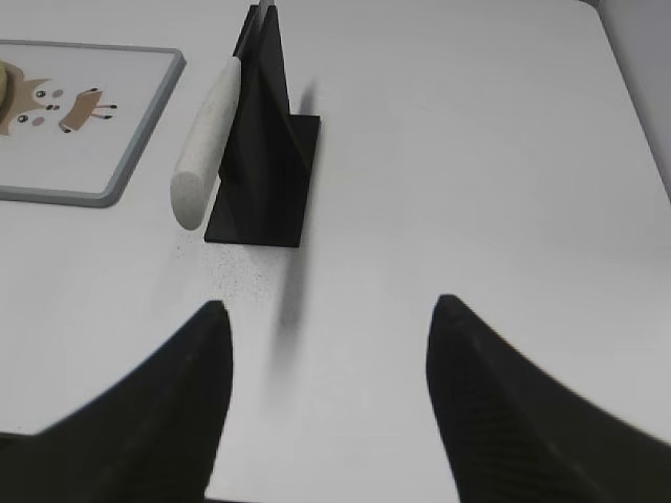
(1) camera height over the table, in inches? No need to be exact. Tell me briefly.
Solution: The camera is 13 in above the table.
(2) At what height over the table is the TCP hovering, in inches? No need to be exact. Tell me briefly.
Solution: The tool tip's height over the table is 9 in.
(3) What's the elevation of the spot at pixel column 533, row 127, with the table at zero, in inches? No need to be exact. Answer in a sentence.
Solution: The spot at pixel column 533, row 127 is 0 in above the table.
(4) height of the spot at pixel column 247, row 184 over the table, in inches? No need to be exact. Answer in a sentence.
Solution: Relative to the table, the height of the spot at pixel column 247, row 184 is 3 in.
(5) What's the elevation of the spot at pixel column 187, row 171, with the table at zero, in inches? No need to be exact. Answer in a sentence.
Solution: Relative to the table, the height of the spot at pixel column 187, row 171 is 6 in.
